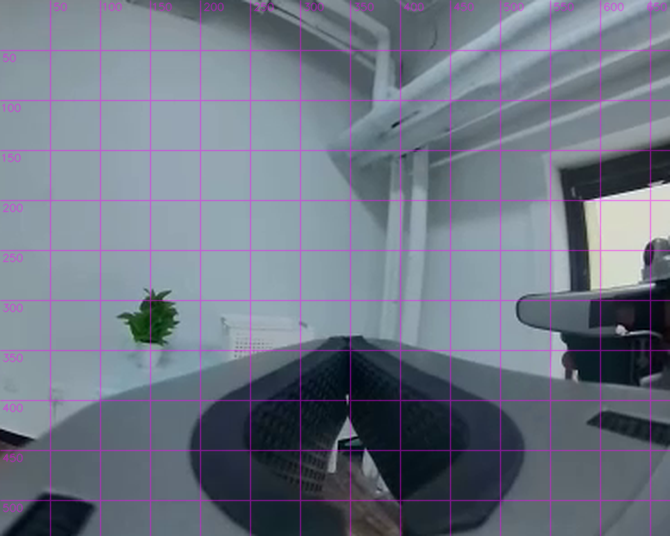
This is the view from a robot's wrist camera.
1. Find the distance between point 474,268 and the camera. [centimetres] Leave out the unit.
131
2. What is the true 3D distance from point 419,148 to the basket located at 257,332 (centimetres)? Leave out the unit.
128
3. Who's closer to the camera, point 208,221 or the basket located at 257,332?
basket located at 257,332
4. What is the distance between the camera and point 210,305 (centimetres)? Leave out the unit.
138
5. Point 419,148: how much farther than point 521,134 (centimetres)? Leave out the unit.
34
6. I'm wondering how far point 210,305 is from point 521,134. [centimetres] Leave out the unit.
182
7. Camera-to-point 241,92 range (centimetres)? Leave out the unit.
139
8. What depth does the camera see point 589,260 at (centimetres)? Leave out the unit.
104
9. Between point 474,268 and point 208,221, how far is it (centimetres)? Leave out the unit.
140
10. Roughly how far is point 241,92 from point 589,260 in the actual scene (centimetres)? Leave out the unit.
214
